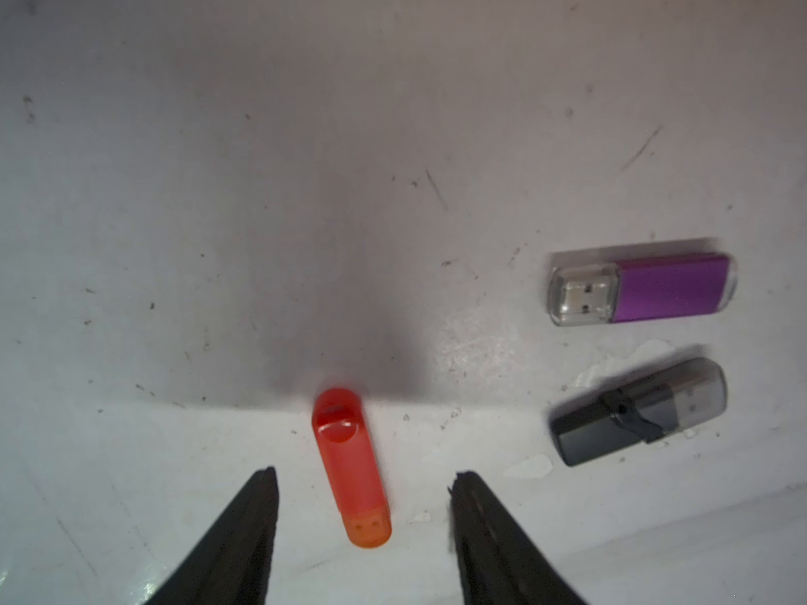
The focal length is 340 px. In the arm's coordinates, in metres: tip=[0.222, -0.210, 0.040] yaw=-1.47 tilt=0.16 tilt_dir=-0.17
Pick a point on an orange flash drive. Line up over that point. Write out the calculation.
Orange flash drive: pixel (348, 467)
Where the gripper would land: (369, 442)
Gap right in the image ≈ -0.007 m
Gap up in the image ≈ -0.009 m
Image right, in the arm's axes = (cos(yaw), sin(yaw)) = (cos(-1.47), sin(-1.47)) = (0.101, -0.995)
Image up, in the arm's axes = (-sin(yaw), cos(yaw)) = (0.995, 0.101)
Move = gap right * image right + gap up * image up = -0.007 * (0.101, -0.995) + (-0.009) * (0.995, 0.101) = (-0.010, 0.006) m
Target = tip + move = (0.222, -0.210) + (-0.010, 0.006) = (0.212, -0.204) m
Distance to move = sqrt((-0.010)^2 + 0.006^2) = 0.012 m
Already lined up (within 0.02 m)? 0.012 < 0.02, so yes
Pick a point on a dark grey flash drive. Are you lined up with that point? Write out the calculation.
Dark grey flash drive: pixel (637, 414)
Where the gripper would land: (369, 442)
Gap right in the image ≈ 0.086 m
Gap up in the image ≈ 0.010 m
Image right, in the arm's axes = (cos(yaw), sin(yaw)) = (cos(-1.47), sin(-1.47)) = (0.101, -0.995)
Image up, in the arm's axes = (-sin(yaw), cos(yaw)) = (0.995, 0.101)
Move = gap right * image right + gap up * image up = 0.086 * (0.101, -0.995) + 0.010 * (0.995, 0.101) = (0.019, -0.085) m
Target = tip + move = (0.222, -0.210) + (0.019, -0.085) = (0.241, -0.295) m
Distance to move = sqrt(0.019^2 + (-0.085)^2) = 0.087 m
Lined up (within 0.02 m)? 0.087 >= 0.02, so no
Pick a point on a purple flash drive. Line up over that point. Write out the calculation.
Purple flash drive: pixel (652, 288)
Where the gripper would land: (369, 442)
Gap right in the image ≈ 0.080 m
Gap up in the image ≈ 0.050 m
Image right, in the arm's axes = (cos(yaw), sin(yaw)) = (cos(-1.47), sin(-1.47)) = (0.101, -0.995)
Image up, in the arm's axes = (-sin(yaw), cos(yaw)) = (0.995, 0.101)
Move = gap right * image right + gap up * image up = 0.080 * (0.101, -0.995) + 0.050 * (0.995, 0.101) = (0.058, -0.075) m
Target = tip + move = (0.222, -0.210) + (0.058, -0.075) = (0.280, -0.285) m
Distance to move = sqrt(0.058^2 + (-0.075)^2) = 0.095 m
Already lined up (within 0.02 m)? 0.095 >= 0.02, so no
